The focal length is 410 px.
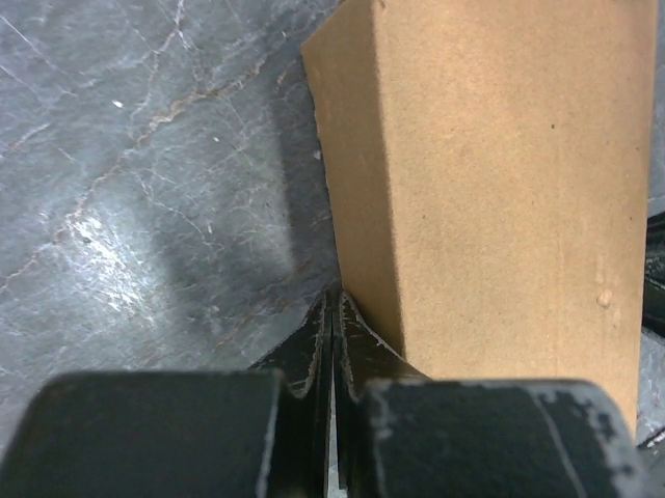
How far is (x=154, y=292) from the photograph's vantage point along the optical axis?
0.13m

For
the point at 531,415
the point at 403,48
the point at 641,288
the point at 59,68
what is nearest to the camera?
the point at 531,415

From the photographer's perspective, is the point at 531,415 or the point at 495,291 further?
the point at 495,291

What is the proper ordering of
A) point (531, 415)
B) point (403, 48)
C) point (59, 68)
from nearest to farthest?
point (531, 415), point (403, 48), point (59, 68)

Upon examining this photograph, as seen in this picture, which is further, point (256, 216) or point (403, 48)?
point (256, 216)

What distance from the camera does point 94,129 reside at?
0.12 metres

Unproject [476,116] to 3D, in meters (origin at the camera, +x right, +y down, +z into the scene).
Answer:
(0.035, -0.034, 0.102)

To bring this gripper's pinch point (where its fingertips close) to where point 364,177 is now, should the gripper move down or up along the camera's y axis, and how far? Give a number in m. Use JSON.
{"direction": "up", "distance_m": 0.039}

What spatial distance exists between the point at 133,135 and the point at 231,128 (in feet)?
0.10

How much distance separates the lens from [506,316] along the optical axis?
0.388 feet

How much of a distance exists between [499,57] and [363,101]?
3.6 centimetres

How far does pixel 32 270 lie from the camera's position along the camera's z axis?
4.70 inches

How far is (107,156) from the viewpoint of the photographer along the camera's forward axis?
121mm

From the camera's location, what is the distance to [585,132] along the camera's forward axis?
0.375 feet

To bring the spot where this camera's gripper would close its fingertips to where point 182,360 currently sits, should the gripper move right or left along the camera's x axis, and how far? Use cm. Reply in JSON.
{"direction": "left", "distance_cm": 5.1}

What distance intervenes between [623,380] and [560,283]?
0.05m

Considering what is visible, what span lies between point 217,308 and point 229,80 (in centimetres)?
7.5

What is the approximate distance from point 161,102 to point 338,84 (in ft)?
0.18

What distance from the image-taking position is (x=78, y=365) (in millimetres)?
128

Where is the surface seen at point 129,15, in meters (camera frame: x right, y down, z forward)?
(-0.061, -0.068, 0.117)

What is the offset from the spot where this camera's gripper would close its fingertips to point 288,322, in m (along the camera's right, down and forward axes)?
(-0.016, 0.007, 0.000)

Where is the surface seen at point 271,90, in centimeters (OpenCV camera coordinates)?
(-2.2, -5.2, 13.3)

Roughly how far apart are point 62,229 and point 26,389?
0.168ft

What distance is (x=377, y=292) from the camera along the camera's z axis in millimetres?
118

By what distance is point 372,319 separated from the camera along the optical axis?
12.6cm

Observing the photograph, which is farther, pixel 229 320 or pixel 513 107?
pixel 229 320

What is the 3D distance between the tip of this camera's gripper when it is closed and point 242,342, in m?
0.04
